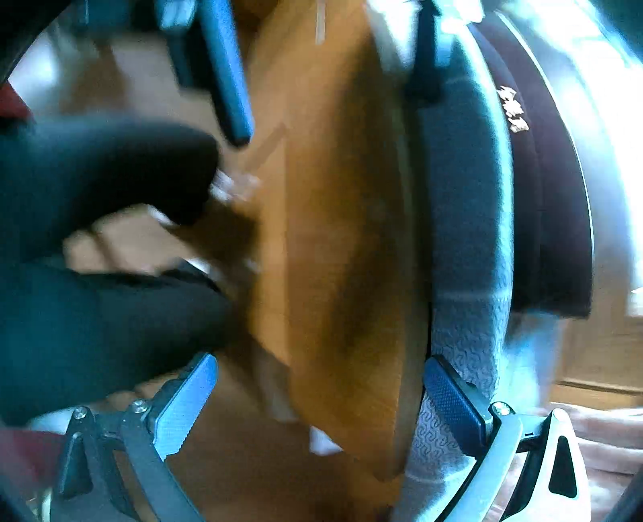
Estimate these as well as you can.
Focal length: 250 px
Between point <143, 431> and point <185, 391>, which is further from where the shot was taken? point <185, 391>
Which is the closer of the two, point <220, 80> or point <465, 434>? point <465, 434>
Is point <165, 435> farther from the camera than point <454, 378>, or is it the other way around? point <454, 378>
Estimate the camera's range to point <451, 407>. approx. 8.6 centimeters
